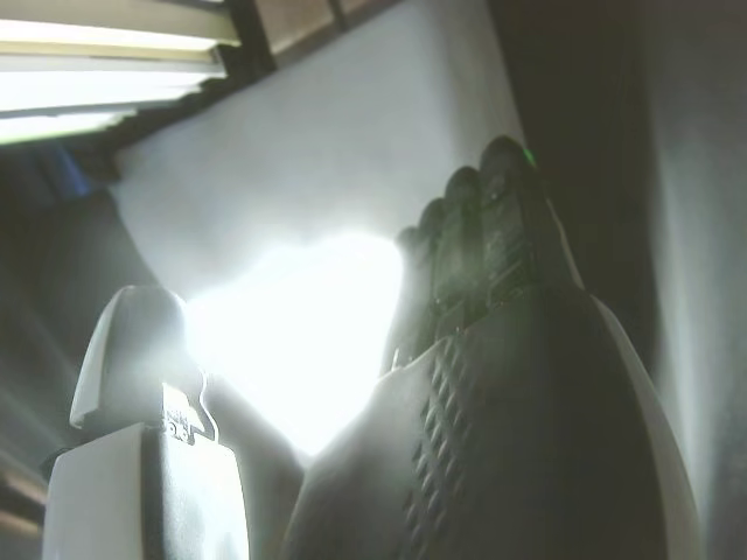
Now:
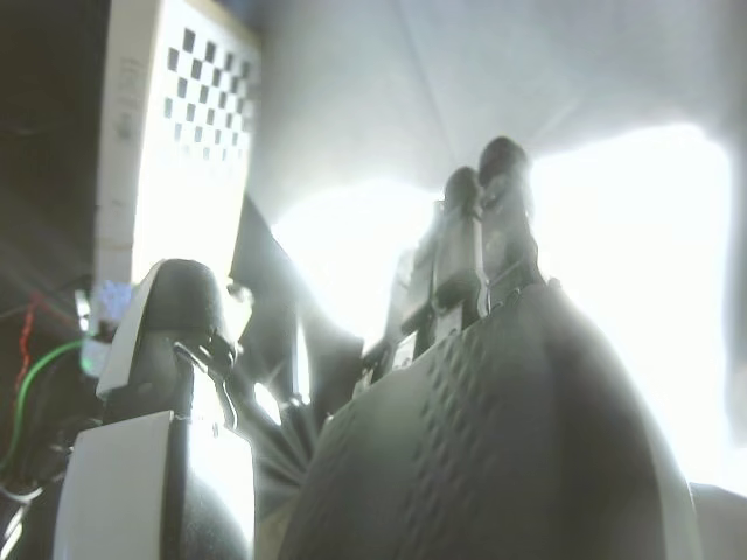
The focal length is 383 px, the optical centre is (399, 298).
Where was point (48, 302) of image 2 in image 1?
out of view
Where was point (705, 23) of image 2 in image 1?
[445, 172]
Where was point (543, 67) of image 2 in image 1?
[369, 193]
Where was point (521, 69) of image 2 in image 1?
[357, 194]
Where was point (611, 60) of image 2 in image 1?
[404, 190]
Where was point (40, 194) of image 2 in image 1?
out of view
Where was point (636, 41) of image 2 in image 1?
[415, 180]
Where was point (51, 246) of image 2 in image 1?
out of view
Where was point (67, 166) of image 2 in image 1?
out of view
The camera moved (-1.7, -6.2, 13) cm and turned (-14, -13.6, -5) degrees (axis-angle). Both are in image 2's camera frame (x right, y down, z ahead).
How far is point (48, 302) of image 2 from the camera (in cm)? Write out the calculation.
Match in image 1: out of view, so can't triangulate
Depth by eye ≈ 58.7 cm
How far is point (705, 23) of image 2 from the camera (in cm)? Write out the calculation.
Match in image 1: (445, 172)
Lens distortion: too large to triangulate
Depth by eye ≈ 20.5 cm
